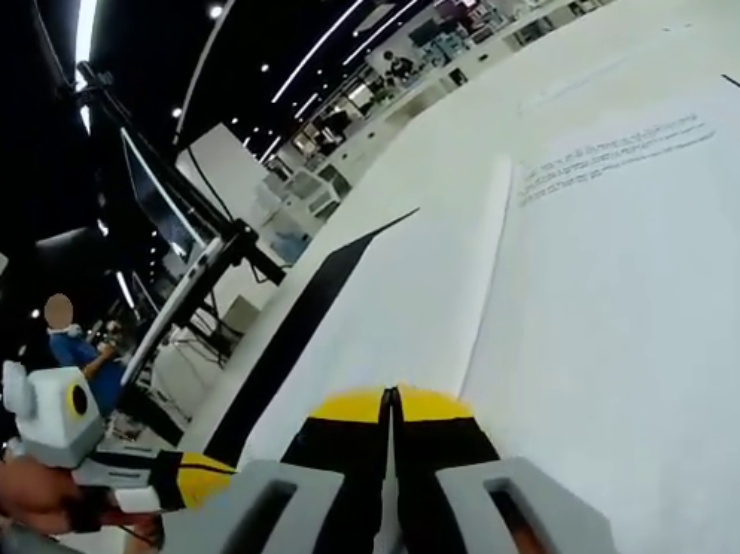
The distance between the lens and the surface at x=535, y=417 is 8.4 cm.
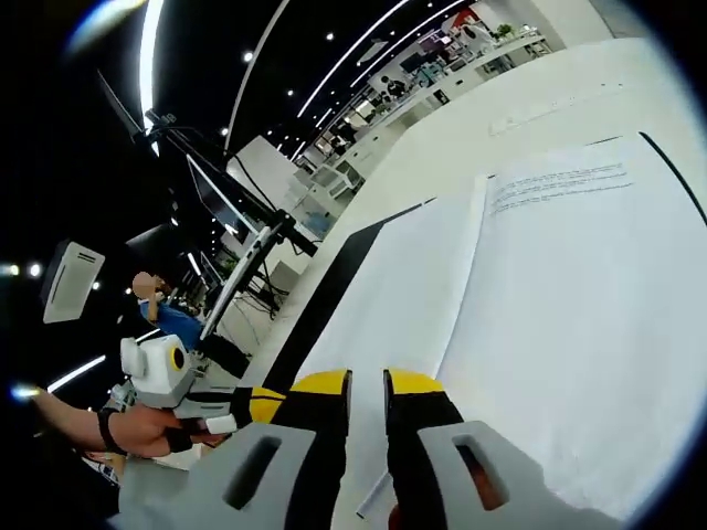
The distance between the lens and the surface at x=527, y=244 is 12.6 cm.
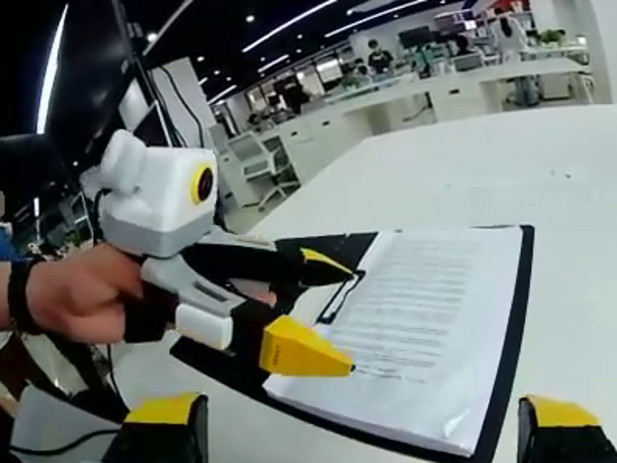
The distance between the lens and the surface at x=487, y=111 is 204.7 cm.
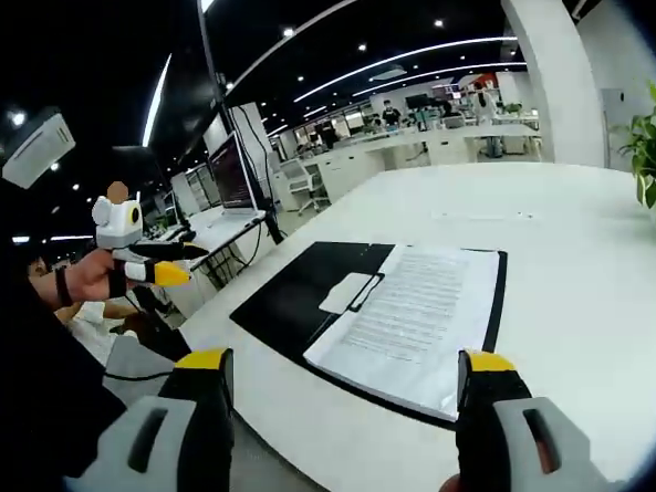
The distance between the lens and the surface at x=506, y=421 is 5.6 cm.
